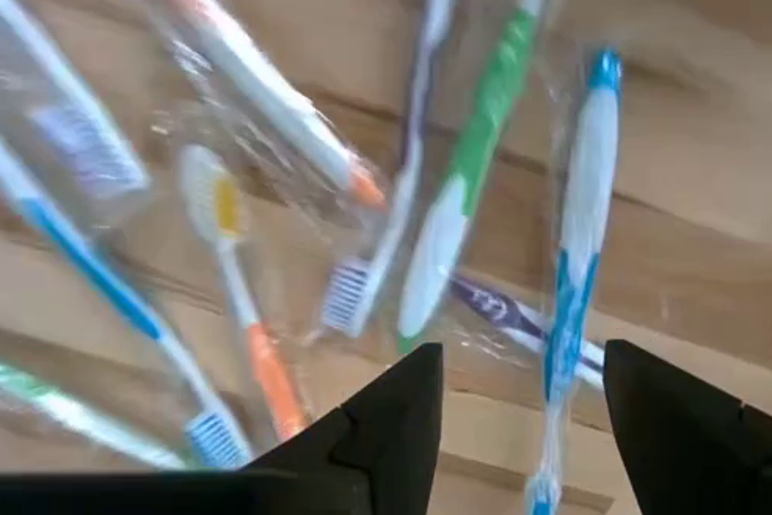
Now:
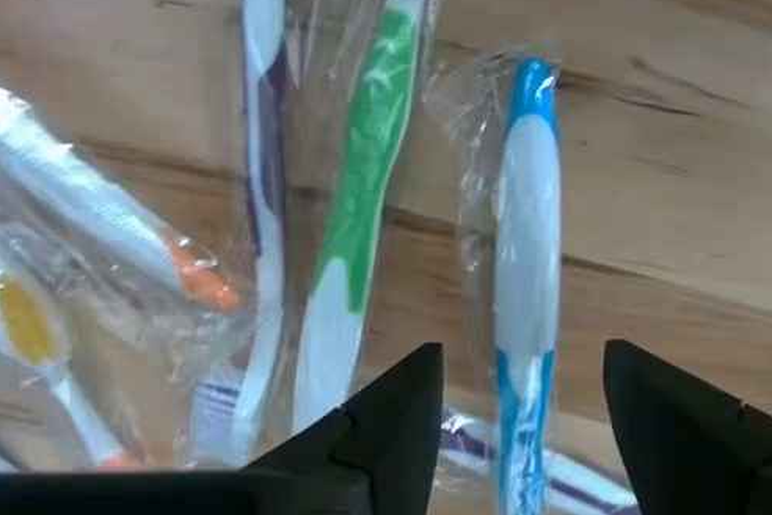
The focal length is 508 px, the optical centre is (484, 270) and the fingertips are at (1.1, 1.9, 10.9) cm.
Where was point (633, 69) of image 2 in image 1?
[673, 61]
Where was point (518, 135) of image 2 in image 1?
[593, 102]
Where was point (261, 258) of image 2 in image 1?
[404, 175]
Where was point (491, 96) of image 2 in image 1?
[579, 73]
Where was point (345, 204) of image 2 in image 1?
[469, 143]
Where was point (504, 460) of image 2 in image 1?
[552, 341]
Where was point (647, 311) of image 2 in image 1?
[663, 236]
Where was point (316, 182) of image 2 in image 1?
[452, 125]
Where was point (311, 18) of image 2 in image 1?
[471, 10]
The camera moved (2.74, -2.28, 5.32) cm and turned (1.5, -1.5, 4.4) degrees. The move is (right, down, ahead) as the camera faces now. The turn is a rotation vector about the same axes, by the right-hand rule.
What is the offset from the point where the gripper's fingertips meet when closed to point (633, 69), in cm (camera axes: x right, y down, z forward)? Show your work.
In image 1: (673, 61)
Lens distortion: small
Without the rotation = (673, 61) rotated by (-1.5, 1.5, -4.4) degrees = (670, 60)
Parallax in x = 670 - 633 = 37 px
Pixels from centre = 670 - 484 = 186 px
Depth = (focal length · move right - pixels from centre · move ahead) / parallax = (508 · 2.74 - 186 · 5.32) / 37 = (1391.92 - 989.52) / 37 = 402.4 / 37 = 10.9 cm
Right of the camera = (x - centre x) · depth / focal length = (633 - 484) · 10.9 / 508 = 3.2 cm
Down from the camera = (y - centre y) · depth / focal length = (69 - 270) · 10.9 / 508 = -4.3 cm
Offset = (right, down, depth) - fingertips = (3.2, -4.3, 10.9) - (1.1, 1.9, 10.9) = (2.1, -6.2, 0.0) cm
Between the fingers? no
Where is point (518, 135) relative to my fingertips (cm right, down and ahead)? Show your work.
In image 1: (593, 102)
Lens distortion: small
Without the rotation = (593, 102) rotated by (-1.5, 1.5, -4.4) degrees = (593, 107)
Parallax in x = 593 - 518 = 75 px
Pixels from centre = 593 - 484 = 109 px
Depth = (focal length · move right - pixels from centre · move ahead) / parallax = (508 · 2.74 - 109 · 5.32) / 75 = (1391.92 - 579.88) / 75 = 812.04 / 75 = 10.8 cm
Right of the camera = (x - centre x) · depth / focal length = (518 - 484) · 10.8 / 508 = 0.7 cm
Down from the camera = (y - centre y) · depth / focal length = (135 - 270) · 10.8 / 508 = -2.9 cm
Offset = (right, down, depth) - fingertips = (0.7, -2.9, 10.8) - (1.1, 1.9, 10.9) = (-0.4, -4.8, -0.1) cm
Between the fingers? no
